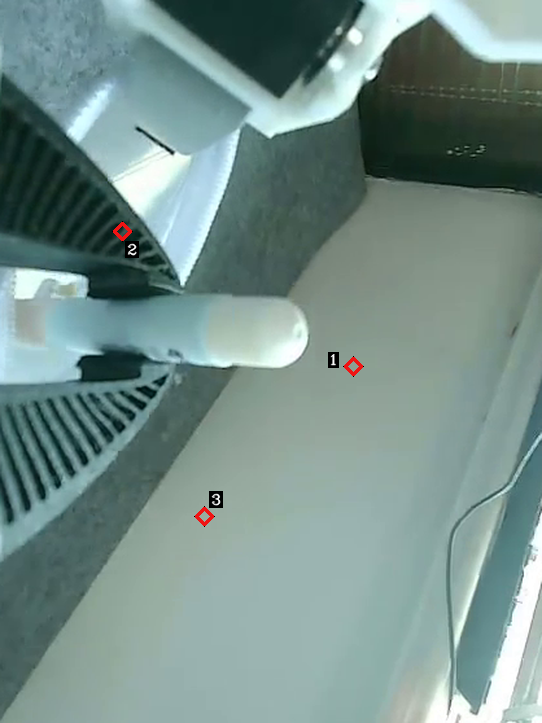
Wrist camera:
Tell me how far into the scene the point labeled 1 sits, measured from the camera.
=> The z-distance from the camera to the point labeled 1 is 538 mm.
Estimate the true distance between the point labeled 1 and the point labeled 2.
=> The 3D distance between the point labeled 1 and the point labeled 2 comes to 445 mm.
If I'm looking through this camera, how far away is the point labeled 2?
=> Measured from the camera, the point labeled 2 is 105 mm away.
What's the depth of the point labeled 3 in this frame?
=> The point labeled 3 has a depth from the camera of 471 mm.
